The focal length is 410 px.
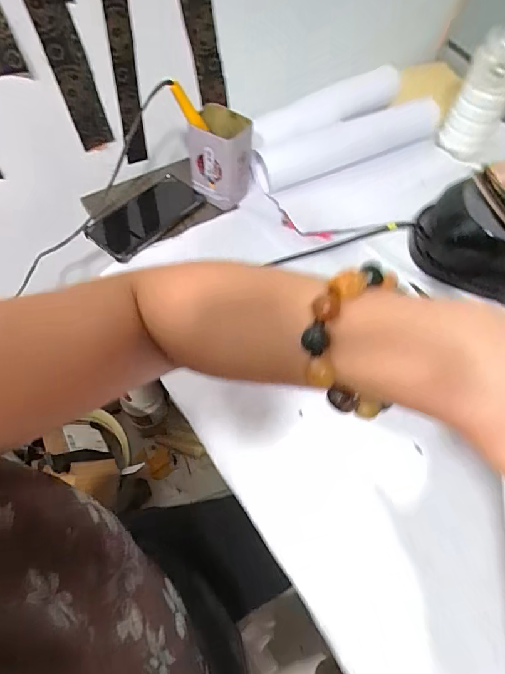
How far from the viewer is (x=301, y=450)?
0.46 meters

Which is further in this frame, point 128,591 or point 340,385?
point 128,591

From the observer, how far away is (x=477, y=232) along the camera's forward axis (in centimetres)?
54.1

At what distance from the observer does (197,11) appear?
1.703 ft

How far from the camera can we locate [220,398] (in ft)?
1.53

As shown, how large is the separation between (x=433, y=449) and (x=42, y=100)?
60.5 centimetres

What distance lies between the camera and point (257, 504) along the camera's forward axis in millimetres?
454

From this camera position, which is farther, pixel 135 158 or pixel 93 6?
pixel 135 158

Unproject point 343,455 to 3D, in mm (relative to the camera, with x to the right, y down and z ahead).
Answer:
(100, 131, 453)

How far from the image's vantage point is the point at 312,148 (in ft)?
2.17

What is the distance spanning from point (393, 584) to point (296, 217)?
51.5cm

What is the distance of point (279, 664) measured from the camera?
91.3 cm

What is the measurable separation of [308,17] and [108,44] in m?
0.29

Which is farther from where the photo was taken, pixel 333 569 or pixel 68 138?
pixel 68 138

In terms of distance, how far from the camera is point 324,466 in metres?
0.46

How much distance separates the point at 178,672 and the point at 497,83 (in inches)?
31.05

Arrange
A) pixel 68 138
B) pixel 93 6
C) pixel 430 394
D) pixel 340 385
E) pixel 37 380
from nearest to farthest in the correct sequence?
pixel 430 394
pixel 340 385
pixel 37 380
pixel 93 6
pixel 68 138

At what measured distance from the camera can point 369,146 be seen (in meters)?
0.69

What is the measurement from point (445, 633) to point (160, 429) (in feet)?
3.02

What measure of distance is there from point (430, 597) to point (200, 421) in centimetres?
28.8

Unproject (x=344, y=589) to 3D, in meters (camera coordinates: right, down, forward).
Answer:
(0.093, 0.255, 0.412)

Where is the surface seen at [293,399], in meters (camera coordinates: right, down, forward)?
(0.046, 0.071, 0.461)

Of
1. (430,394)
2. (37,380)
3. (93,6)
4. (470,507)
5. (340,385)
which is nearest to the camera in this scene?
(430,394)
